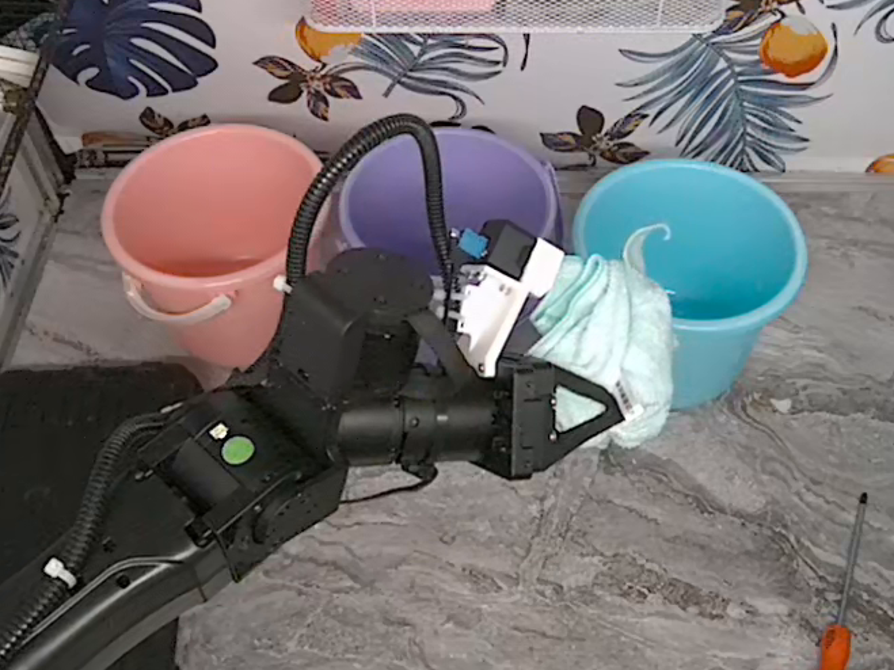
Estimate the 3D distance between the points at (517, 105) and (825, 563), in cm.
60.6
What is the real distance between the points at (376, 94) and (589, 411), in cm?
66.7
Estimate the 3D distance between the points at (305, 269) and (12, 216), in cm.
84.6
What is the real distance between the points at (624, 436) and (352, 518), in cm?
40.1
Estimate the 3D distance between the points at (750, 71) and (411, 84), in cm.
38.8
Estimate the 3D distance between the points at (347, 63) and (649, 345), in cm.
63.7
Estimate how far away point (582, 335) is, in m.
0.620
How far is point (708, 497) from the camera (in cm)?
97.5
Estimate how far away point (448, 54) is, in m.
1.134
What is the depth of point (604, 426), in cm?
63.3
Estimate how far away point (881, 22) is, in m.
1.099
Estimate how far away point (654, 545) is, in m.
0.945
